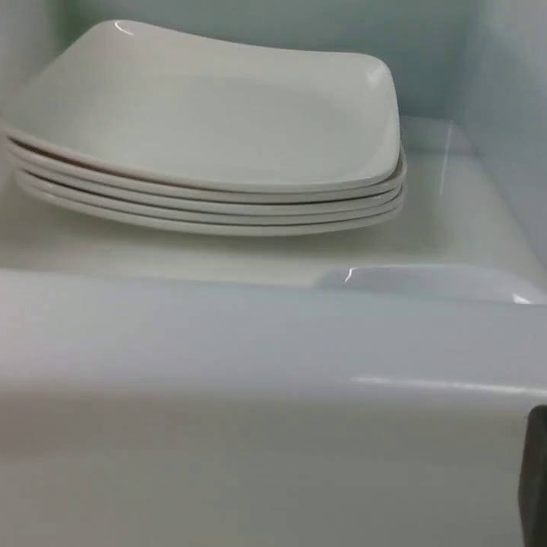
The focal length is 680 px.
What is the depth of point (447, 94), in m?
0.59
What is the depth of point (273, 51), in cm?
56.2
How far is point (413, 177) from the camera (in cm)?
52.2
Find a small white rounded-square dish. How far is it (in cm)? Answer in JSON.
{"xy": [167, 105], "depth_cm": 49.6}
